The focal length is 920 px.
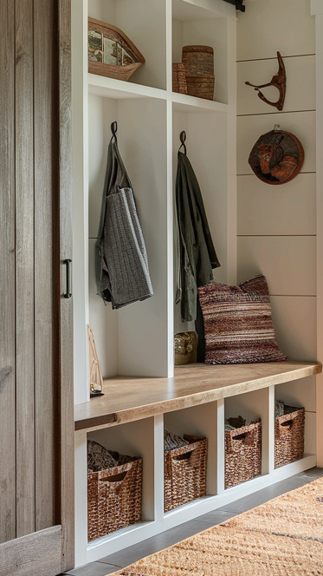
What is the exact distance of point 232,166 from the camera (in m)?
5.01

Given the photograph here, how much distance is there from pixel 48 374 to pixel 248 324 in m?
1.77

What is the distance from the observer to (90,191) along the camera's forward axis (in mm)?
4243

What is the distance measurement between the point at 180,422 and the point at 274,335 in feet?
2.99

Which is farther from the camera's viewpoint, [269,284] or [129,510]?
[269,284]

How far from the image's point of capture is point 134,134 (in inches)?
172

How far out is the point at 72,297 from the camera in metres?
3.38

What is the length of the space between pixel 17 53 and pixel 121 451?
1.67 meters

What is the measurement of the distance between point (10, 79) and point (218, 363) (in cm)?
217

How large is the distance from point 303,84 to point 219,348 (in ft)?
4.79

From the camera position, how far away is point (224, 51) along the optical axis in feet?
16.2

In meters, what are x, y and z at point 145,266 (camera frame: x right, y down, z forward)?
(-0.07, -0.09, 4.05)

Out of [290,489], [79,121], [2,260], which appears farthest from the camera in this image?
[290,489]

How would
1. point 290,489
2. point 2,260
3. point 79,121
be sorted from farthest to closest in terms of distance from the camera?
point 290,489
point 79,121
point 2,260

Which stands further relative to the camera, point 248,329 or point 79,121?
point 248,329

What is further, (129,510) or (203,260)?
(203,260)

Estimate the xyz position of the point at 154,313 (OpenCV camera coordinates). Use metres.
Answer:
(-0.03, 0.12, 4.32)

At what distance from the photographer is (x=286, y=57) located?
4.86 m

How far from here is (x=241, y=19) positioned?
4992mm

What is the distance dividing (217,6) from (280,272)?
145 centimetres

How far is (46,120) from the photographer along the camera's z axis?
3263mm

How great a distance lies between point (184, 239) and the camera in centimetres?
474

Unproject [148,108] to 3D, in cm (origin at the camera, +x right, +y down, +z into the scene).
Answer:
(-6, -85, 432)
